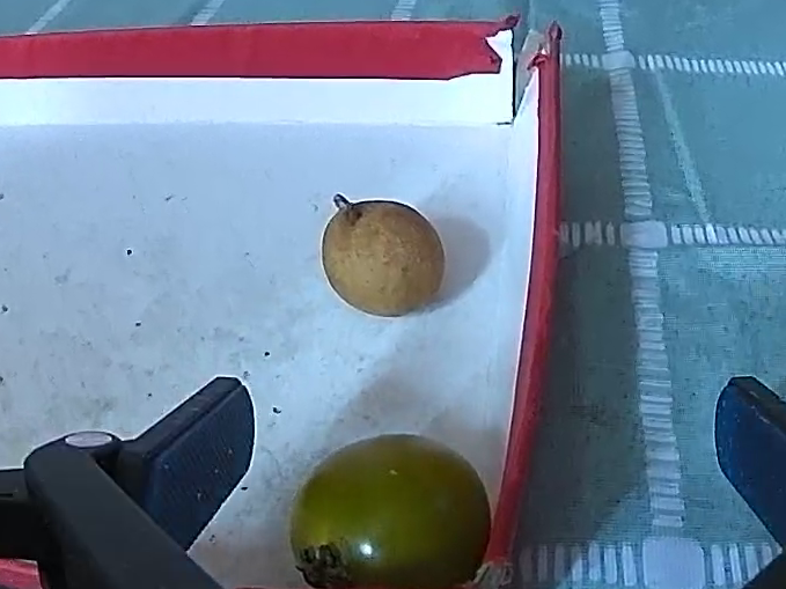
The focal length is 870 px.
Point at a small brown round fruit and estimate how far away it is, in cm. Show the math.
Location: (381, 251)
Edge pixels: (322, 253), (443, 262)
Apparent size = sqrt((443 - 322)^2 + (262 - 253)^2) = 121 px
Actual size: about 2.9 cm
Distance = focal length * actual size / apparent size = 870 * 2.9 / 121 = 20.9 cm
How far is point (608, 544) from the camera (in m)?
0.161
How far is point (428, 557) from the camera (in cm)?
13.0
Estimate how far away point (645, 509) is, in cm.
16.8
